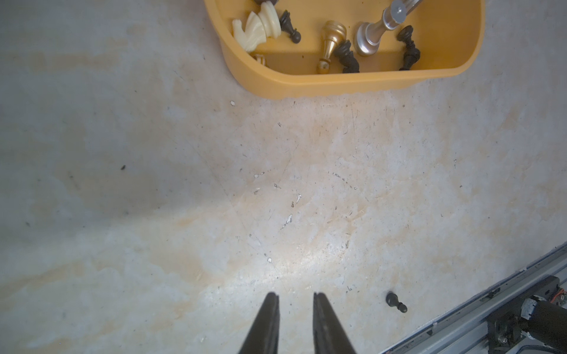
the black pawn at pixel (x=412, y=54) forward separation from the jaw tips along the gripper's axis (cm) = 19.7
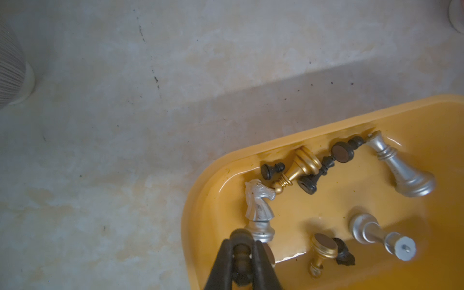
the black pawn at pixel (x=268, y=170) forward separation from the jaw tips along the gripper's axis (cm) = 7.0
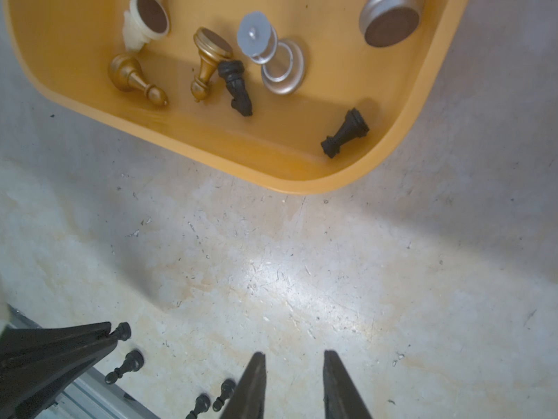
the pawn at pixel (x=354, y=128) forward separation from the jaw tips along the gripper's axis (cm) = 8.1
